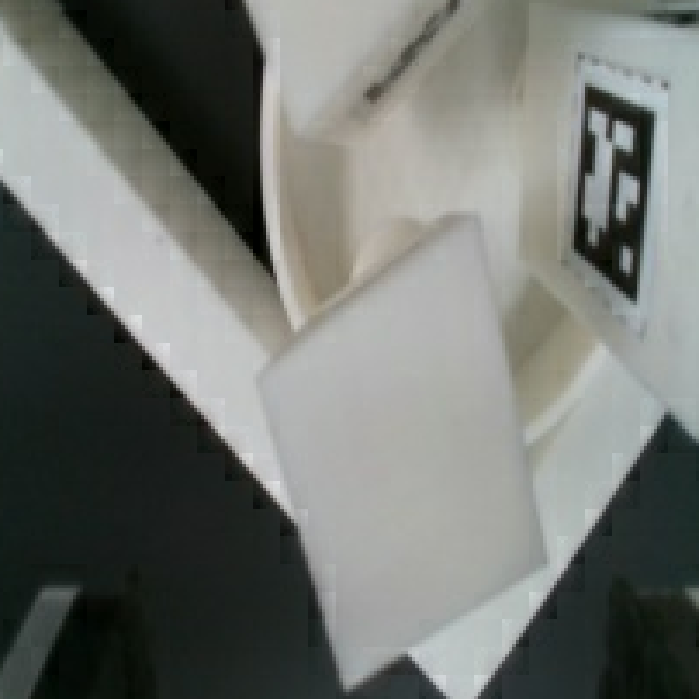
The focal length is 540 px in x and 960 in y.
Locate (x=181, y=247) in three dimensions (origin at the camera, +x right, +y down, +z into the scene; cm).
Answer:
(-4.4, -1.5, 14.4)

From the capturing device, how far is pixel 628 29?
10.1 centimetres

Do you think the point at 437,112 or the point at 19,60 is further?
the point at 437,112

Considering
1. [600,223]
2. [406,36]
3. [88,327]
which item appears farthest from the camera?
[88,327]

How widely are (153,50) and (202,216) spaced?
31mm

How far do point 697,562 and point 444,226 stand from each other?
17.0 cm

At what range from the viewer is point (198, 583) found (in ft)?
0.665

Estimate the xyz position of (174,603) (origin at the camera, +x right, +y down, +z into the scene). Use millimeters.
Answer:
(-65, 54, 205)

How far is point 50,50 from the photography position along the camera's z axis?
14.3 cm

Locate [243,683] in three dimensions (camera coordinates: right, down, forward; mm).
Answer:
(-41, 73, 213)

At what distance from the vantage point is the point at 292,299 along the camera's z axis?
0.478 ft

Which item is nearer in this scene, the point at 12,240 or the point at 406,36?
the point at 406,36

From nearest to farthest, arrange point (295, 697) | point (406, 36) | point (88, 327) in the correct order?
point (406, 36)
point (88, 327)
point (295, 697)

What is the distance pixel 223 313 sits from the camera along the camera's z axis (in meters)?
0.147

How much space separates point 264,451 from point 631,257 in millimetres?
97

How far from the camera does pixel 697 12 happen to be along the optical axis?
0.321ft

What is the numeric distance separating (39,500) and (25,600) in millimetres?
27

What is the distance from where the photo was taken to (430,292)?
0.079 meters

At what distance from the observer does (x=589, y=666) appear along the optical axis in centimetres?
20.8

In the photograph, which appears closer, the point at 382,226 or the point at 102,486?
the point at 382,226

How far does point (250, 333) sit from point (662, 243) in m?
0.098

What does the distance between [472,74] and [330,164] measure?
0.139 feet

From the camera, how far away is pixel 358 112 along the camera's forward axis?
10.0cm
